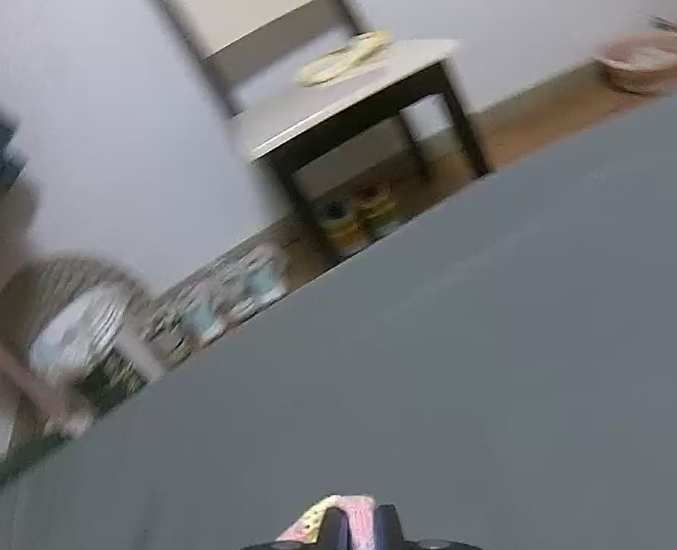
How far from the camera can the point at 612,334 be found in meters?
0.231

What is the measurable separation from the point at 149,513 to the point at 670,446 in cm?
25.7

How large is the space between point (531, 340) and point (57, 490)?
0.316 metres

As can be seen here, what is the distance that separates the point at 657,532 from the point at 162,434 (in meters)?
0.272

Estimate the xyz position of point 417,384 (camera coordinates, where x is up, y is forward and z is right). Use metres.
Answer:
(-0.051, 0.261, 0.037)

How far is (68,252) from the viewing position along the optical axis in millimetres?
1435

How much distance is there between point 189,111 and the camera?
1.366 meters

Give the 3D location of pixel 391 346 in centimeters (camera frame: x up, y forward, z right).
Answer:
(-3.7, 28.9, 2.8)

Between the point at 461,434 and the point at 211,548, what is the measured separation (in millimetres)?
127

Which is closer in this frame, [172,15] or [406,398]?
[406,398]

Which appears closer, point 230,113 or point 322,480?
point 322,480

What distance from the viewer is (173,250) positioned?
1518 millimetres

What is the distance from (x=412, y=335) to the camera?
0.289 metres

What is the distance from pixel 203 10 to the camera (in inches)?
46.56

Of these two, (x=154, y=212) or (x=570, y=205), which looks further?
(x=154, y=212)

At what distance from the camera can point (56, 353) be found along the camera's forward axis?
1160 mm

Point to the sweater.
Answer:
(353, 505)

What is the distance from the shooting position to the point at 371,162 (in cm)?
149.2
